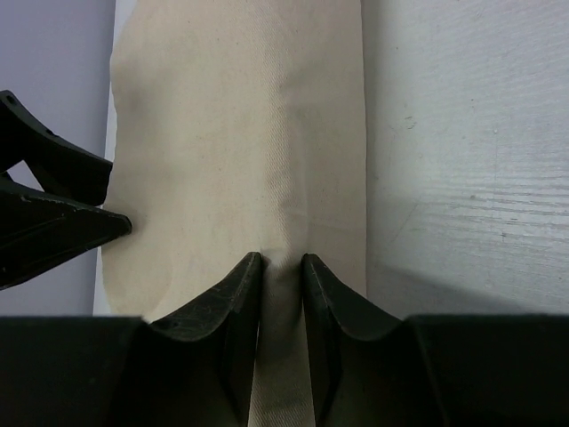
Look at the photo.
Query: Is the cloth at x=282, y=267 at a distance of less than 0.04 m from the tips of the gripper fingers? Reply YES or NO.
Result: YES
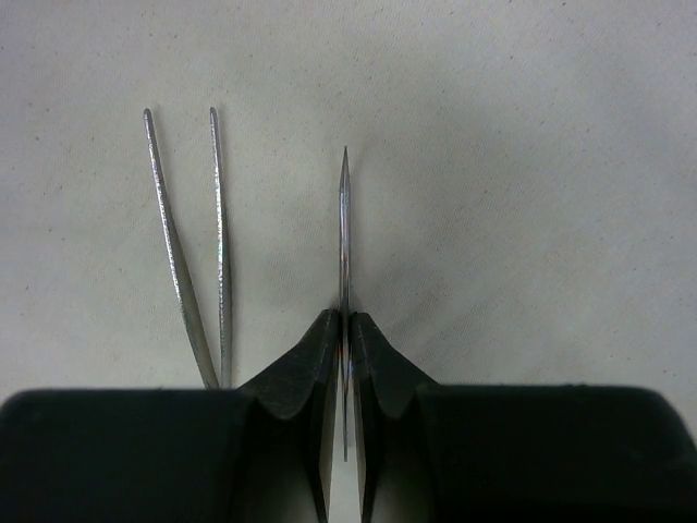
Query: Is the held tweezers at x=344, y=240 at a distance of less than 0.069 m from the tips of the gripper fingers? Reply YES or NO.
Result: YES
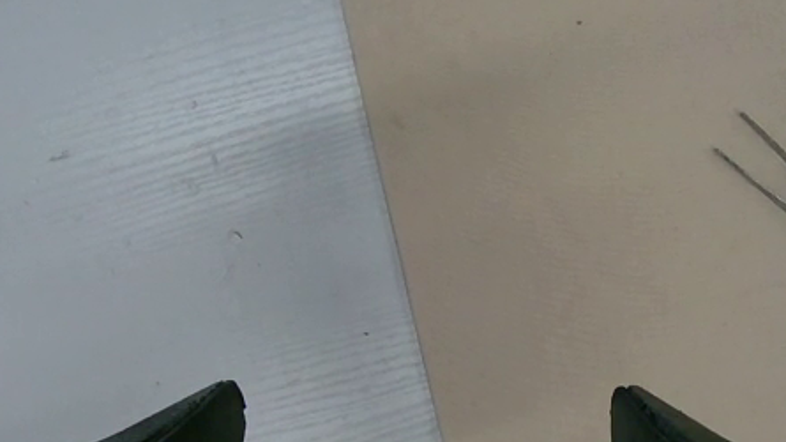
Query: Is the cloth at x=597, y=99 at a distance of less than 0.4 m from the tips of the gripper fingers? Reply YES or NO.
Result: YES
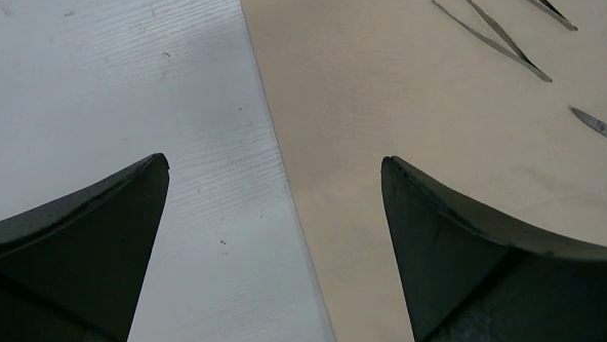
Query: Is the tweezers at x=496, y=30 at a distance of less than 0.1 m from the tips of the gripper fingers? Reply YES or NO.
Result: NO
